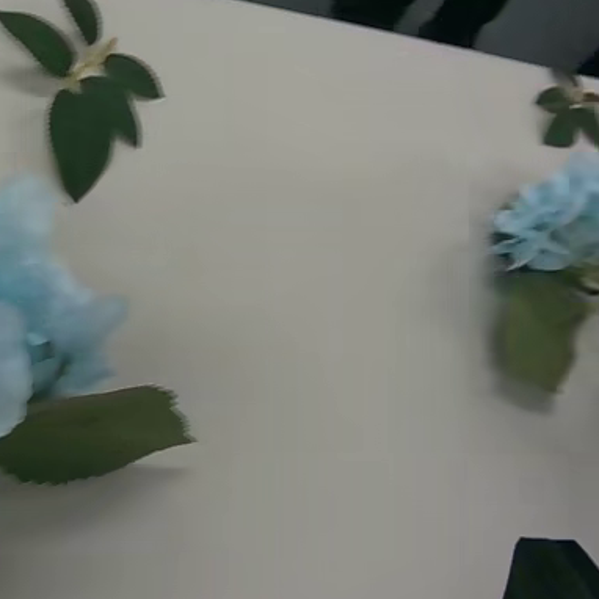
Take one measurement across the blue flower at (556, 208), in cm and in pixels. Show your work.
True span ≈ 7.5 cm
Edges: (556, 174), (556, 270)
Span in the image = 270 - 174 = 96 px
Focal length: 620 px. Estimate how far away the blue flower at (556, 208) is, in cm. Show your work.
Depth = focal length × true span / span in the image = 620 × 7.5 / 96 = 48.4 cm
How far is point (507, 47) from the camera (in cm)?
229.1
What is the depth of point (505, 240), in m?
0.499
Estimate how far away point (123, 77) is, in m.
0.419
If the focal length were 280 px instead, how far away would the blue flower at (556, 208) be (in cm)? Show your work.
Depth = focal length × true span / span in the image = 280 × 7.5 / 96 = 21.9 cm
